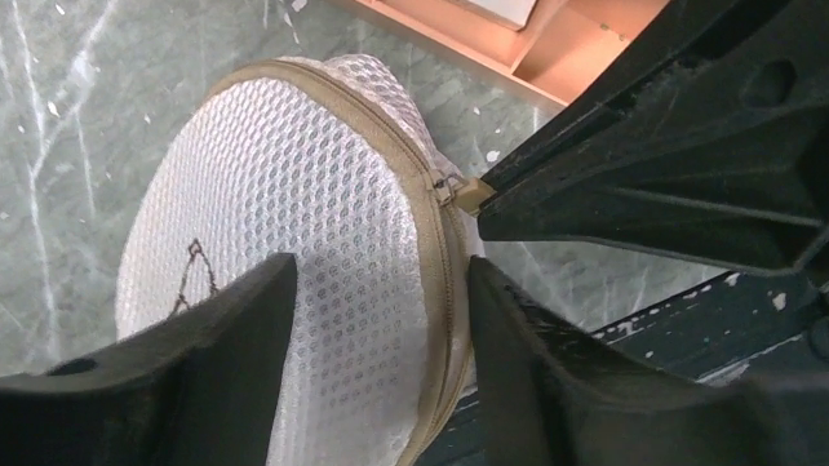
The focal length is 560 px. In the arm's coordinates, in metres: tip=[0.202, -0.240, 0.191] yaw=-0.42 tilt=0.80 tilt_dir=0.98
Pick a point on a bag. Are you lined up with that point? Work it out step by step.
Bag: at (304, 171)
Spot straight below the gripper: (381, 265)
Error right in the image ≈ -0.020 m
Error up in the image ≈ 0.024 m
Image right, in the arm's axes = (cos(yaw), sin(yaw)) = (cos(-0.42), sin(-0.42)) = (0.913, -0.408)
Image up, in the arm's axes = (-sin(yaw), cos(yaw)) = (0.408, 0.913)
Move = error right × image right + error up × image up = -0.020 × (0.913, -0.408) + 0.024 × (0.408, 0.913) = (-0.008, 0.030) m
Goal = tip + move = (0.202, -0.240) + (-0.008, 0.030) = (0.194, -0.210) m
Distance to move = √((-0.008)² + 0.030²) = 0.031 m
Lined up (within 0.02 m)? 0.031 ≥ 0.02, so no
